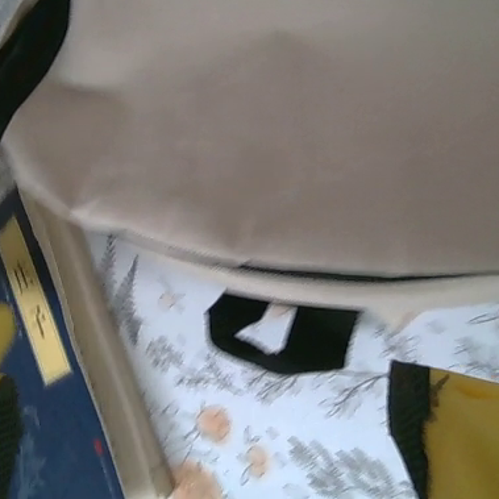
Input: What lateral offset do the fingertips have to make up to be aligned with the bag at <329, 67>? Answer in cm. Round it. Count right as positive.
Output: +5
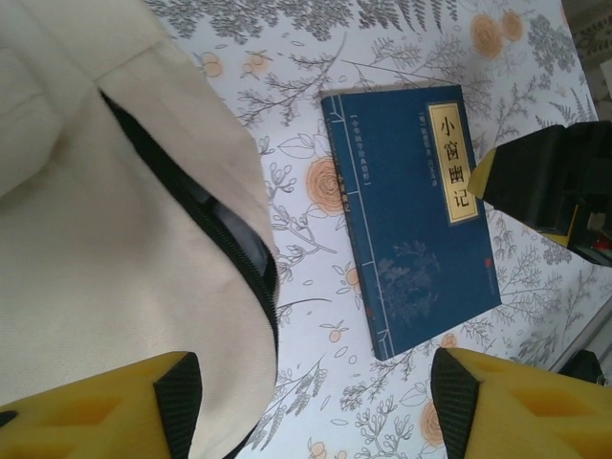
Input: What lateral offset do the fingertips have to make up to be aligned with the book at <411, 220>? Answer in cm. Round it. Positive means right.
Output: +7
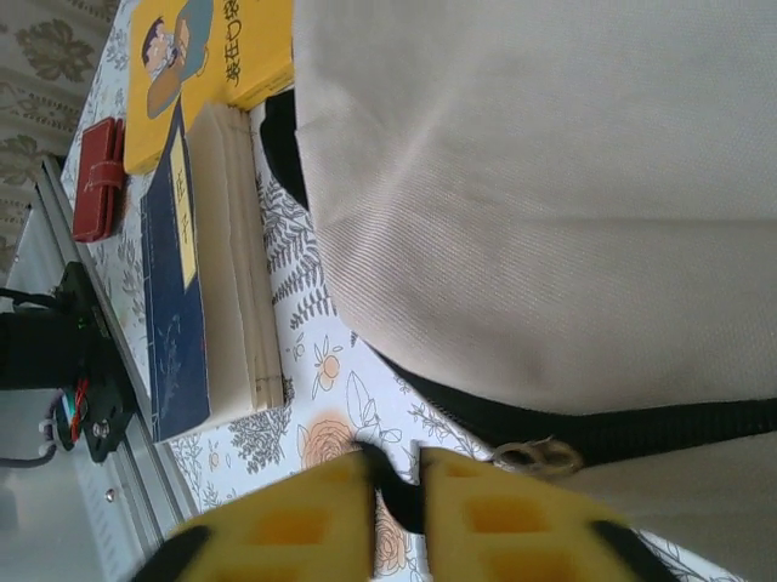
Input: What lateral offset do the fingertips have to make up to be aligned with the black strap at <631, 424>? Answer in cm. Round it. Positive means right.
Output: +6
